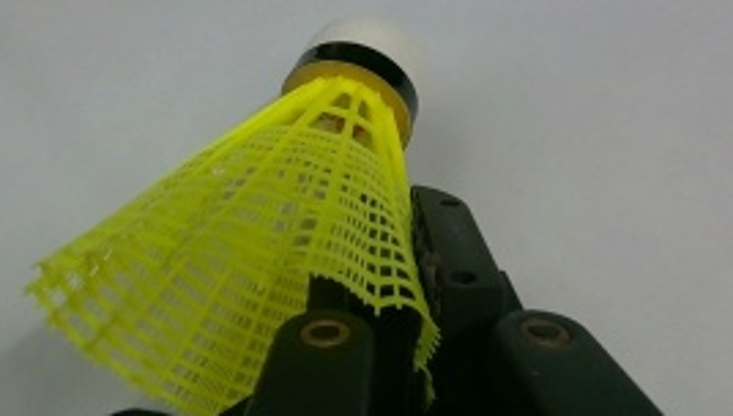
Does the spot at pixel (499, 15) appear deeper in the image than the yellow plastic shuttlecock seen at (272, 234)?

Yep.

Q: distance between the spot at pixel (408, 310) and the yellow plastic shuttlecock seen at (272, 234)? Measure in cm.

Around 2.5 centimeters.

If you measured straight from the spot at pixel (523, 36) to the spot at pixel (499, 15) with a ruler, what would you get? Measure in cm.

Around 0.9 centimeters.

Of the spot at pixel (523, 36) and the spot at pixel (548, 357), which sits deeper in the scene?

The spot at pixel (523, 36).

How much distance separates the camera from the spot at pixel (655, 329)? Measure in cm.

Around 12.5 centimeters.

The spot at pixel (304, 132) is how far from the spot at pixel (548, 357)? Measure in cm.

Around 4.6 centimeters.

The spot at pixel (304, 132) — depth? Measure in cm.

Around 9.0 centimeters.

